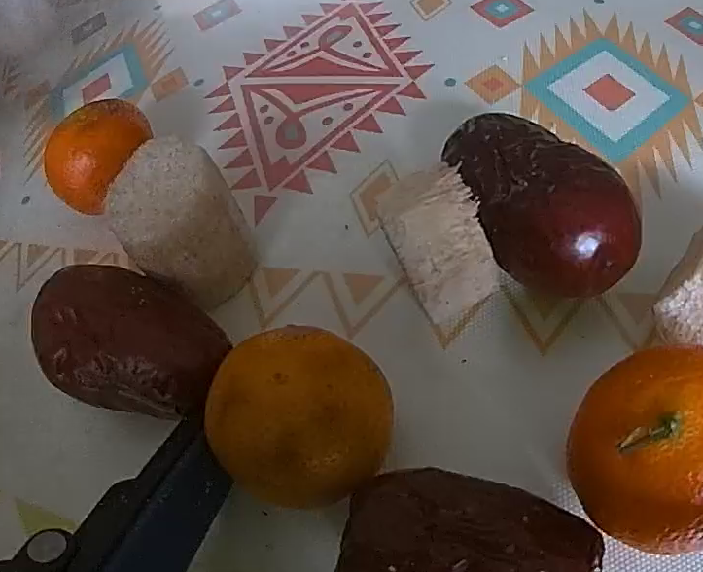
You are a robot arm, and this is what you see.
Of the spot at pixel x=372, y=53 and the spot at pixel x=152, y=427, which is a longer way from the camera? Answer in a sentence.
It would be the spot at pixel x=372, y=53.
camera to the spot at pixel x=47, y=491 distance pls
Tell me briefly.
Looks like 5.0 inches.
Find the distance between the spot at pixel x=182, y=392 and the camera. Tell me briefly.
Around 4.5 inches.
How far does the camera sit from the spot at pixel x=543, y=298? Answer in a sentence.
It's about 5.1 inches away.
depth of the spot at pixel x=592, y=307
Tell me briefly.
4.9 inches, roughly.
